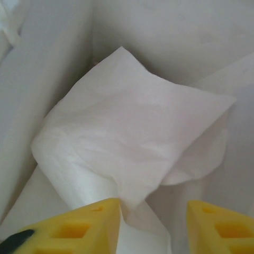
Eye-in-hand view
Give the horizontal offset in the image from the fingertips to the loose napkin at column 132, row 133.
left 13 mm

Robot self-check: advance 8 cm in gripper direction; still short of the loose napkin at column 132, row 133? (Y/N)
N

